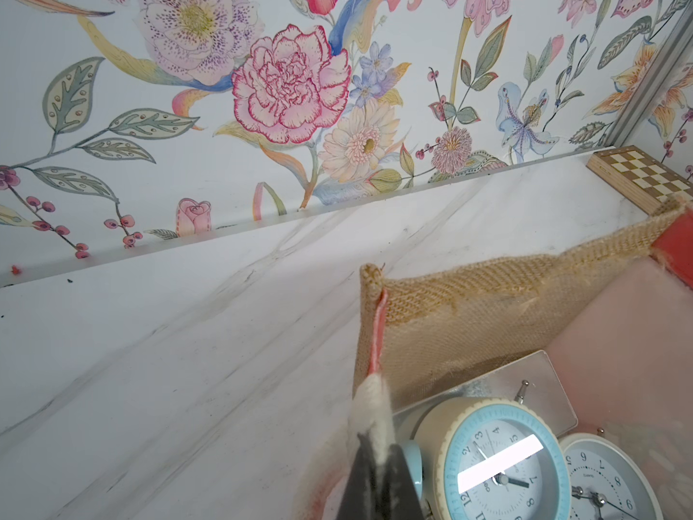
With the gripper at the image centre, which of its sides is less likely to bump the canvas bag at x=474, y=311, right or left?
left

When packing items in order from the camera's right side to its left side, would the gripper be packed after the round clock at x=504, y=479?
yes

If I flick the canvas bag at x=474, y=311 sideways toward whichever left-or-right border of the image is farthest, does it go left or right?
left

